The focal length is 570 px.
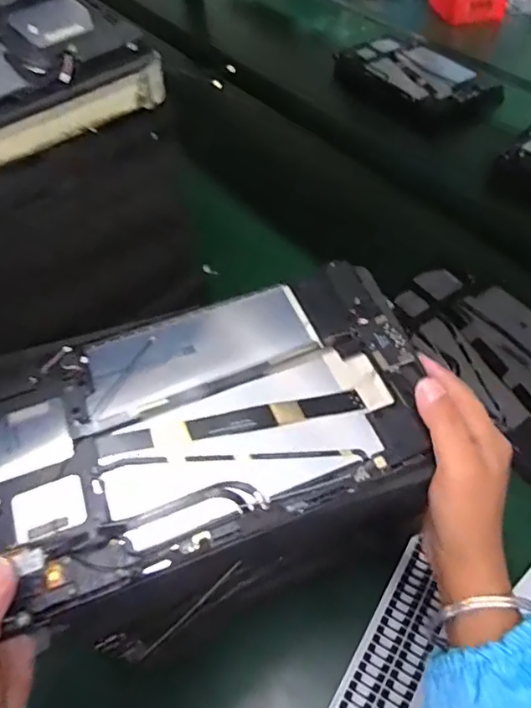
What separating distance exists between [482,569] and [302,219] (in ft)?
2.301

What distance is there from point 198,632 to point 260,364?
0.269 metres

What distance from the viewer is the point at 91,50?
30.9 centimetres

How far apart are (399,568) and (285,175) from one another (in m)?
0.613

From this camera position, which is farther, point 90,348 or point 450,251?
point 450,251

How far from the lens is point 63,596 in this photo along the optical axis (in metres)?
0.262

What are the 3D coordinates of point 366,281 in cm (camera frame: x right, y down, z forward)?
(6.6, -4.7, 37.1)

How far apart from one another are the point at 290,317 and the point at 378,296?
60 millimetres

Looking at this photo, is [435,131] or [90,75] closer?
[90,75]

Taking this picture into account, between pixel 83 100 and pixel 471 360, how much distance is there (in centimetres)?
40.1

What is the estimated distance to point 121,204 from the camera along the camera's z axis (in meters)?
0.367

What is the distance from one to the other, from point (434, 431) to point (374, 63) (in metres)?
0.823

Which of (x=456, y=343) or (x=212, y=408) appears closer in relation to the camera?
(x=212, y=408)

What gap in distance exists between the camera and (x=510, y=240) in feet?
2.746

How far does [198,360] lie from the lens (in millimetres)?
342

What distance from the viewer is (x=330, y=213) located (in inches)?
35.45

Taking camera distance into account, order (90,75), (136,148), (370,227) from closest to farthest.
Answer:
1. (90,75)
2. (136,148)
3. (370,227)

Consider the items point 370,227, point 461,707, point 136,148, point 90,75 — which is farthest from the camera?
point 370,227

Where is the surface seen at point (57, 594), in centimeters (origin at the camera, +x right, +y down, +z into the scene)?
(-9.2, 10.7, 26.2)

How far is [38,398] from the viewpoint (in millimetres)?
331

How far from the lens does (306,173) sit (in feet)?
2.847

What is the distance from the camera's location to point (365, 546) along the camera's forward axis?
484 mm

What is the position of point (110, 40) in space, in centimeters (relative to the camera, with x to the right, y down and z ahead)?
(-8.3, -16.9, 31.5)
